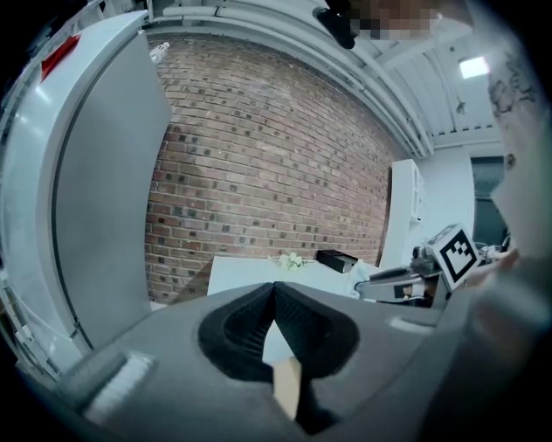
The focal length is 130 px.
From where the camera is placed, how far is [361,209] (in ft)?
3.740

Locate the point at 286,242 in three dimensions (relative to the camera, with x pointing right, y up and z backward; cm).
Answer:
(7.4, -14.5, -88.0)

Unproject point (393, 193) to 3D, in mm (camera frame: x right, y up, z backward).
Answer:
(1383, 322, -1237)

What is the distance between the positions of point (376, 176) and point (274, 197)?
121.4 centimetres

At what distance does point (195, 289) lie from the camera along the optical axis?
27.11 inches

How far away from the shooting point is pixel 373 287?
0.518 ft

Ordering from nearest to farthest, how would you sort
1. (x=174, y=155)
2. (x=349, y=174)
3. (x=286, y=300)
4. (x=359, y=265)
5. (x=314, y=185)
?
(x=286, y=300) → (x=359, y=265) → (x=174, y=155) → (x=314, y=185) → (x=349, y=174)

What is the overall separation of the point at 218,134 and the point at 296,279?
900 millimetres

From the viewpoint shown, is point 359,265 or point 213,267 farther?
point 213,267

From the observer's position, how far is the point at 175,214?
0.614 meters

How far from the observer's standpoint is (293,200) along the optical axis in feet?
2.829

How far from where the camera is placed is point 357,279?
18.6 centimetres

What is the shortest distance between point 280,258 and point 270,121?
2.865 feet

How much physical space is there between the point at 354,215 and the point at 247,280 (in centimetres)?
106.3

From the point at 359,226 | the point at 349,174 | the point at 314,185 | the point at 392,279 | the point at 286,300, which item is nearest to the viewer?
the point at 286,300

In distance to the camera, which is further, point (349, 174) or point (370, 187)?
point (370, 187)

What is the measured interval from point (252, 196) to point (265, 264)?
15.92 inches

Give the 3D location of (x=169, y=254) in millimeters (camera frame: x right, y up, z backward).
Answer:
(-608, -193, -617)

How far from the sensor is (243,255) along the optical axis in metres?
0.780

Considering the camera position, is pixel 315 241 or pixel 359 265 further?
pixel 315 241

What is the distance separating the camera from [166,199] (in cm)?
58.7

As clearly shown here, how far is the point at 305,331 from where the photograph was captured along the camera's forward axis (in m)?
0.065

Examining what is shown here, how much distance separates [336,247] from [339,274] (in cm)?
37.3
